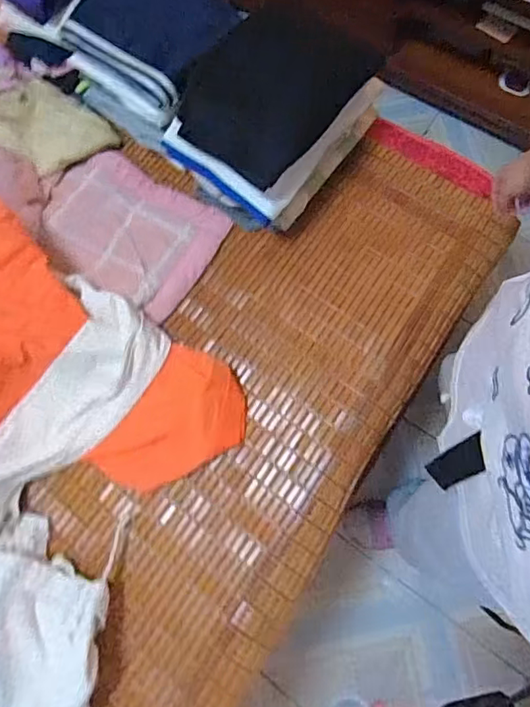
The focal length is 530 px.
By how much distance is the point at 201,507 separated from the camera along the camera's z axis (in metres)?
0.91

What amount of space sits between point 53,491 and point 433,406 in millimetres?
835

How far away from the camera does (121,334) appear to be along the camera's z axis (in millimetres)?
896

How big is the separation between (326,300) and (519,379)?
0.59 m

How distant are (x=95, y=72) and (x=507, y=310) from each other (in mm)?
783

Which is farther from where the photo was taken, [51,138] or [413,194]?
[51,138]

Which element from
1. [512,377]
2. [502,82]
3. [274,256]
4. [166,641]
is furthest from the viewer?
[502,82]

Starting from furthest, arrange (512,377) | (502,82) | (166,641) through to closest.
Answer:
(502,82)
(166,641)
(512,377)

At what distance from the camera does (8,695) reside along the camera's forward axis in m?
0.82

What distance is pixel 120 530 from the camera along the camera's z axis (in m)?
0.92

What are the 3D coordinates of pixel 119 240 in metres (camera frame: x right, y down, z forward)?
(-0.252, -0.214, 0.958)

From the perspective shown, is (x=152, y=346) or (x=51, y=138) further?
(x=51, y=138)

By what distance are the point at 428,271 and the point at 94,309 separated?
0.57 metres

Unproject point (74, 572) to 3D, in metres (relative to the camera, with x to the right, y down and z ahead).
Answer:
(-0.260, 0.290, 0.902)

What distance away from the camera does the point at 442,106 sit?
1.47 metres

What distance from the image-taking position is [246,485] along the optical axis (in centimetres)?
90.4

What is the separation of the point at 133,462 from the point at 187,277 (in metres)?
0.30

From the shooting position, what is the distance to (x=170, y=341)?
0.94 m

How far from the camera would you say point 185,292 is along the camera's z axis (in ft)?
3.11

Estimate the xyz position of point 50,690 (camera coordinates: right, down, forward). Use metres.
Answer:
(-0.249, 0.387, 0.809)

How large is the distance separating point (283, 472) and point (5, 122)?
32.85 inches

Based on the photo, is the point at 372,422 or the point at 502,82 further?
the point at 502,82

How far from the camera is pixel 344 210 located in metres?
0.94
